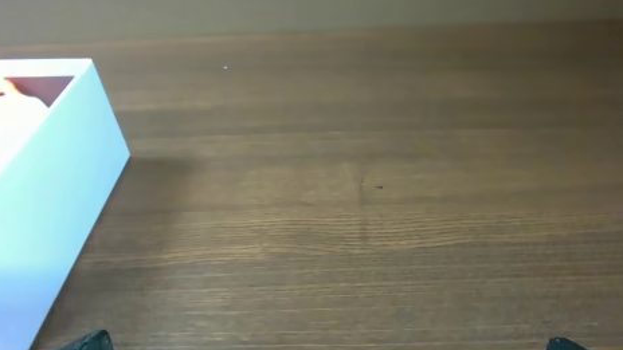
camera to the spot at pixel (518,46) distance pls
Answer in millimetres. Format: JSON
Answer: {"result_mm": 550}
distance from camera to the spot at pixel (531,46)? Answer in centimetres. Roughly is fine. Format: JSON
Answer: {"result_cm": 55}
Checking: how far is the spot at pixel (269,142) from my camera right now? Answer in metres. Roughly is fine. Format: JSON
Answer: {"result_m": 0.41}
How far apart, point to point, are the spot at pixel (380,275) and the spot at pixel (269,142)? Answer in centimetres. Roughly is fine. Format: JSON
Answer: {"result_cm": 17}
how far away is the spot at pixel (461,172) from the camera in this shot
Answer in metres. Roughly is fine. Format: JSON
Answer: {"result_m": 0.37}
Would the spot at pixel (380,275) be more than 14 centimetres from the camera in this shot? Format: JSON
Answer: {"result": true}
